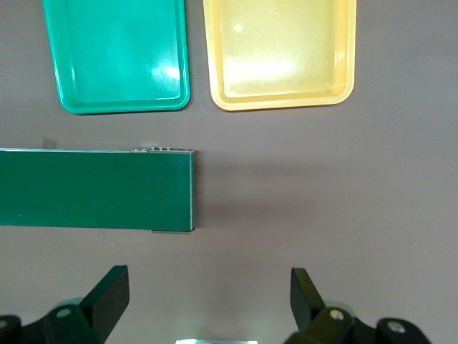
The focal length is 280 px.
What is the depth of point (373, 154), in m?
0.56
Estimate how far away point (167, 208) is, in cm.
52.2
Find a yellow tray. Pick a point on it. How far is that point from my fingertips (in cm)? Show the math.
Where the fingertips would meet: pixel (212, 274), depth ≈ 16.4 cm
Yellow tray: pixel (280, 53), depth ≈ 52.1 cm
Ahead = object depth - fingertip depth = 52.1 - 16.4 = 35.7 cm
Right of the fingertips ≈ 10.5 cm
Down from the fingertips ≈ -28.6 cm
Straight-line distance = √(ahead² + right² + down²) = √(35.7² + 10.5² + (-28.6)²) = 46.9 cm
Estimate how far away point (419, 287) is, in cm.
62.1
